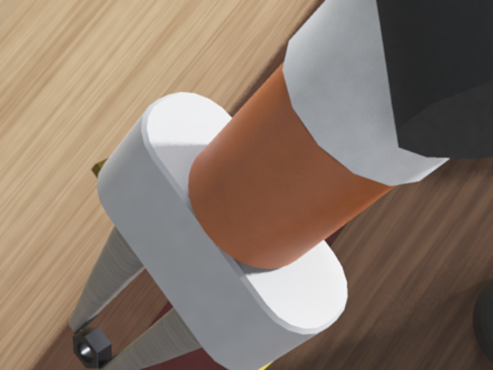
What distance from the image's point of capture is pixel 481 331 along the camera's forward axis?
79.0 cm

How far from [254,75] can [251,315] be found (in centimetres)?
78.0

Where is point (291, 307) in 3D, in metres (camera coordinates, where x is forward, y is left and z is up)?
(0.313, -0.017, -0.046)

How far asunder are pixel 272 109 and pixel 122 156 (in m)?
0.087

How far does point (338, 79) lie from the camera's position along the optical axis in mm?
239

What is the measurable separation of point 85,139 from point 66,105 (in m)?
0.080

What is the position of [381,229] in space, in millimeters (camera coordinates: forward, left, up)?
(837, -136, -44)

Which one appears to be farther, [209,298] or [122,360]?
[122,360]

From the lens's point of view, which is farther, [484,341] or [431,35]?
[484,341]

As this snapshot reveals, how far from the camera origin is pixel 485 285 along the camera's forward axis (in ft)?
2.683

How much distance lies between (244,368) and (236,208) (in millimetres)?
83

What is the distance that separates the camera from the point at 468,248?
83.5 centimetres

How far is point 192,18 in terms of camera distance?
0.702 meters

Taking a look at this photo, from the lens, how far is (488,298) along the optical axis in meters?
0.789

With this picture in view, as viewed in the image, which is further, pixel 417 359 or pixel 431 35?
pixel 417 359

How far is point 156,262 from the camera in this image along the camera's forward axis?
1.108 ft

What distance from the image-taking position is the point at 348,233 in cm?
83.5

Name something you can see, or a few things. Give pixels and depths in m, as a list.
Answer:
- nut [92,348]: 0.433 m
